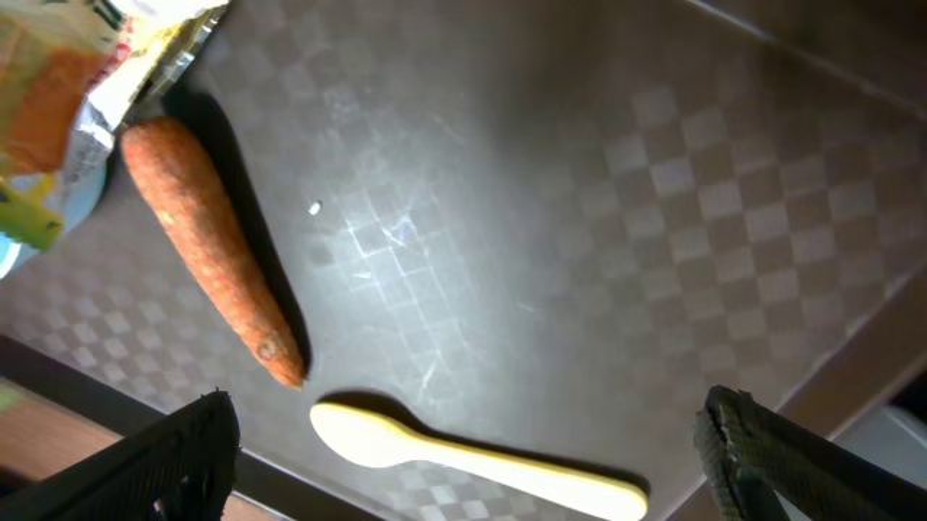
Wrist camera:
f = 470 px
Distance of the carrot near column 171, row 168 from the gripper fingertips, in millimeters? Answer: From the end effector fingertips to the carrot near column 171, row 168 it is 140 mm.
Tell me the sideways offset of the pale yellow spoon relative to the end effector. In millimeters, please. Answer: The horizontal offset in the image from the tool tip to the pale yellow spoon is 41 mm left.
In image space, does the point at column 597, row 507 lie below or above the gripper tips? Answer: In the photo, the point at column 597, row 507 is below the gripper tips.
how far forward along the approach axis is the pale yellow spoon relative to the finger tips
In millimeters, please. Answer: To be level with the pale yellow spoon, the gripper must still advance 94 mm.
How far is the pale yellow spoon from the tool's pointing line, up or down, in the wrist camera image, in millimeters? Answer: In the end effector frame, the vertical misalignment between the approach axis and the pale yellow spoon is 101 mm down.
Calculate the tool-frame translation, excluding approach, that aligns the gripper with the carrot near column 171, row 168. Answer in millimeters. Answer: In the gripper's own frame, pointing the fingers straight at the carrot near column 171, row 168 calls for a shift of 102 mm left and 32 mm up.
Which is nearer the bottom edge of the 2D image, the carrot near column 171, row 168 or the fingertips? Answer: The fingertips are nearer the bottom of the 2D image than the carrot near column 171, row 168.
